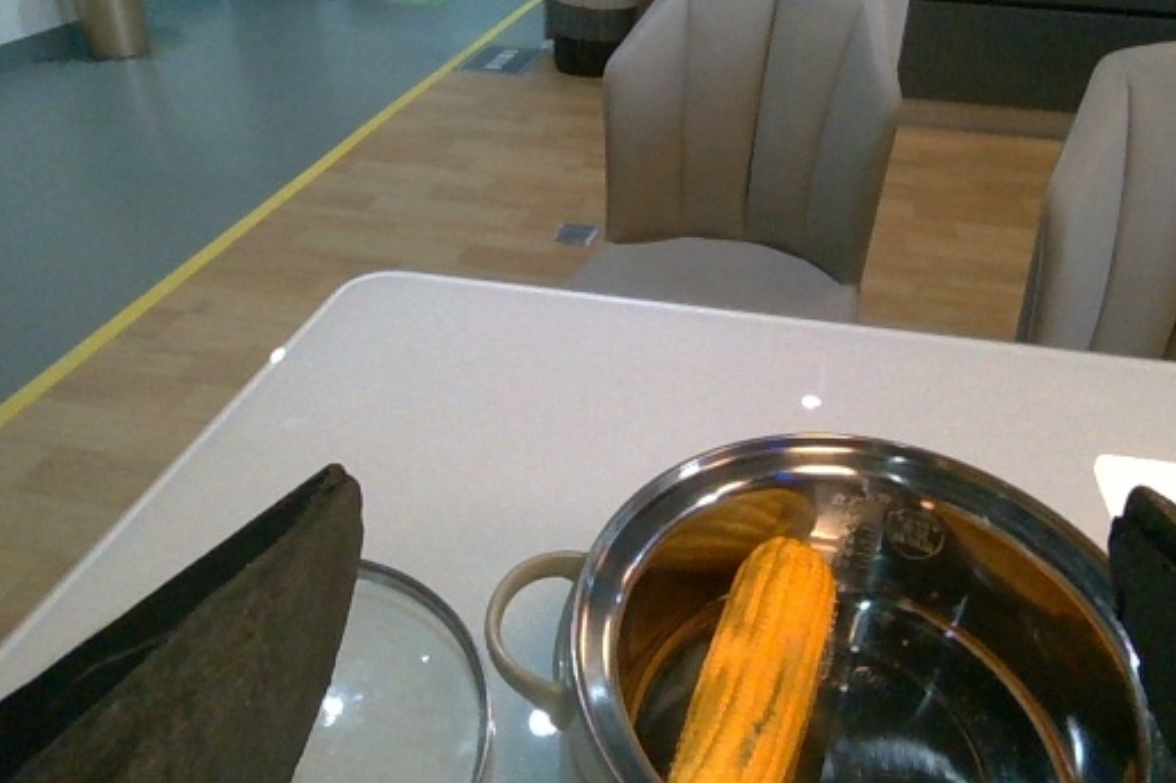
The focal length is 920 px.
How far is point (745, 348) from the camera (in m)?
0.78
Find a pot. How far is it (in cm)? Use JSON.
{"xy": [983, 717], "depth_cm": 42.2}
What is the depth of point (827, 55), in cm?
143.0
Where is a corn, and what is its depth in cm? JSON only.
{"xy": [754, 690], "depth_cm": 37.2}
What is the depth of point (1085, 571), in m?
0.39
